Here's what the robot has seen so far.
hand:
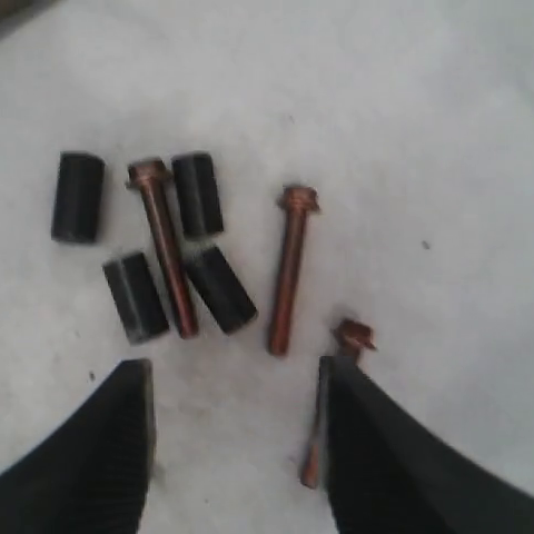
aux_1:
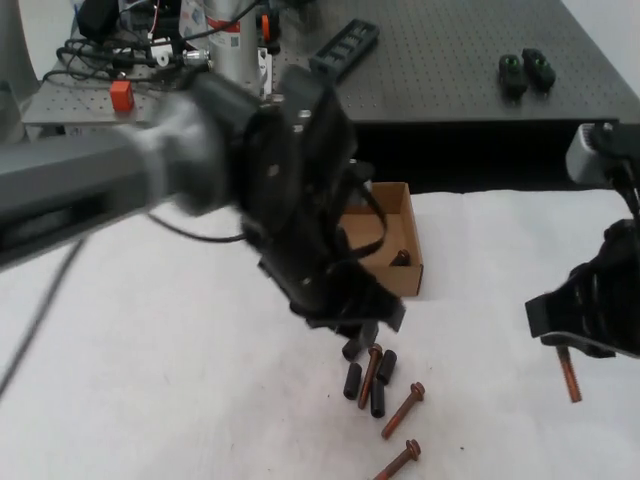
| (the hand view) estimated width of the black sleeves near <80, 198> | 1.7 cm |
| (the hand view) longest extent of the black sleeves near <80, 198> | 3.6 cm |
